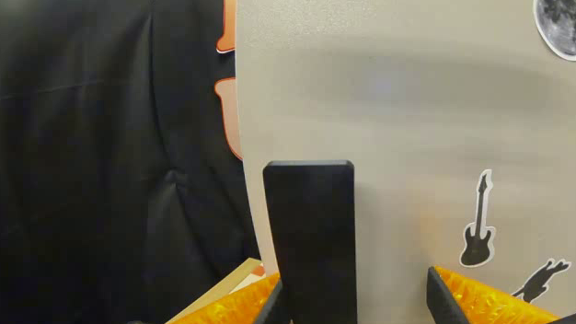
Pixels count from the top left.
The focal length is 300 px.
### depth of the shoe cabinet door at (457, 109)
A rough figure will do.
About 12 centimetres.

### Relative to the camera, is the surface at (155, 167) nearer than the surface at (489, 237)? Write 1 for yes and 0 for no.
0

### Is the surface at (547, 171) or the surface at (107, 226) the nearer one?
The surface at (547, 171).

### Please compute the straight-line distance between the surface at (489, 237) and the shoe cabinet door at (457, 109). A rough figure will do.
About 8 centimetres.

